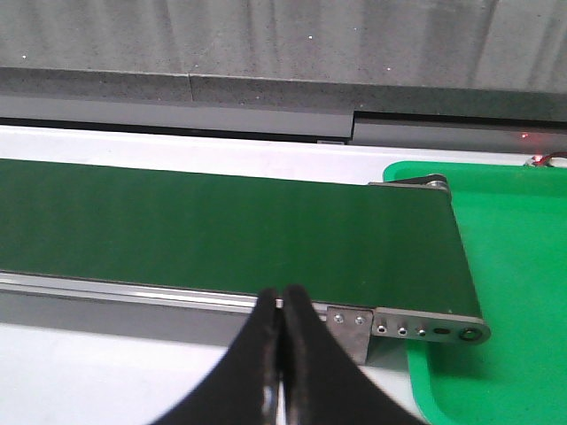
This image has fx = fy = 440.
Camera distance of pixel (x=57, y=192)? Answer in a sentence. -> In this image, the depth of pixel (x=57, y=192) is roughly 42.8 cm.
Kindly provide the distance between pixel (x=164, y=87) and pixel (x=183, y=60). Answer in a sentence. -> Between pixel (x=164, y=87) and pixel (x=183, y=60), the distance is 5.7 cm.
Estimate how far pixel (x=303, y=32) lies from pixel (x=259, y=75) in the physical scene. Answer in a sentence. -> Pixel (x=303, y=32) lies at a distance from pixel (x=259, y=75) of about 18.3 cm.
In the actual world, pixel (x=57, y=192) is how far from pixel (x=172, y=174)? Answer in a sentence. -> The distance separating pixel (x=57, y=192) and pixel (x=172, y=174) is roughly 11.0 cm.
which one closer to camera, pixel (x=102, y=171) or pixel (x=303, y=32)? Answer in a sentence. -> Between pixel (x=102, y=171) and pixel (x=303, y=32), the one closer to the camera is pixel (x=102, y=171).
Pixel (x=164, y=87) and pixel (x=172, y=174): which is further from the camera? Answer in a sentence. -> Checking pixel (x=164, y=87) against pixel (x=172, y=174), the farther from the camera turns out to be pixel (x=164, y=87).
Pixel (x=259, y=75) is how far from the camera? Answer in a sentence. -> The estimated depth of pixel (x=259, y=75) from the camera is 57.3 cm.
